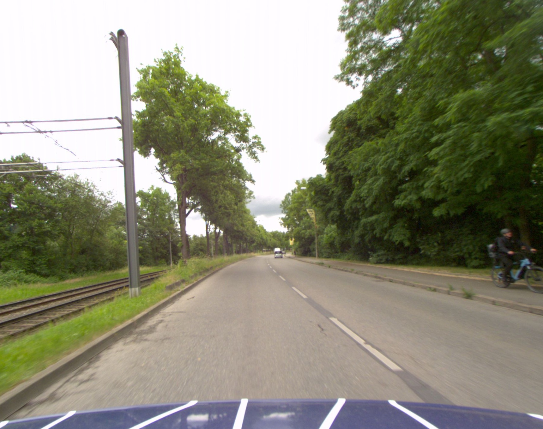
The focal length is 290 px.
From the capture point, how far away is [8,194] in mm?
21227

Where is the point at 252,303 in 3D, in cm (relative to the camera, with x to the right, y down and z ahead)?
(-69, 310, 975)

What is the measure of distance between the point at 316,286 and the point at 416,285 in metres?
4.27

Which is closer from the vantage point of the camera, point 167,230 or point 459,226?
point 459,226

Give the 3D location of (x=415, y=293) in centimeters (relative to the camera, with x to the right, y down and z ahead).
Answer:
(536, 301, 1105)

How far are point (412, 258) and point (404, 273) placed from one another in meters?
5.97

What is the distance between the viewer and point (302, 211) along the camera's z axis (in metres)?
56.2

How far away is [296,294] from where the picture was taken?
11.4 metres

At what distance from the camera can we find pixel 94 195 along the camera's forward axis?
27.0 metres

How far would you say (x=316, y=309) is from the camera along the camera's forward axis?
8.41 m

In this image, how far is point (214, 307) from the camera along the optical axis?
28.6 feet

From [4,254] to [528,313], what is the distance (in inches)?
1162

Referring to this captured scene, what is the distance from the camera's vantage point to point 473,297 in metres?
8.42

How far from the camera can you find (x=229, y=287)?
13754 millimetres

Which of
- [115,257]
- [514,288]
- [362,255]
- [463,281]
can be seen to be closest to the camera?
[514,288]

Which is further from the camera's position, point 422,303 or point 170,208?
point 170,208

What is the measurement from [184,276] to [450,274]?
43.1 ft

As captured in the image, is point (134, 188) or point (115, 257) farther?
point (115, 257)

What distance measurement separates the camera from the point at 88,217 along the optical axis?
28.3 m

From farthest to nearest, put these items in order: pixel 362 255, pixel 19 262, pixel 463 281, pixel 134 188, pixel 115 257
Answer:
pixel 115 257 → pixel 362 255 → pixel 19 262 → pixel 463 281 → pixel 134 188

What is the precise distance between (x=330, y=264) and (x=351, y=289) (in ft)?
60.9

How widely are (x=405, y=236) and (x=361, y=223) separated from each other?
6433 millimetres

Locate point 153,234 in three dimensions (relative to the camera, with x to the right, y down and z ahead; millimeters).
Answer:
(-21029, 3510, 49118)
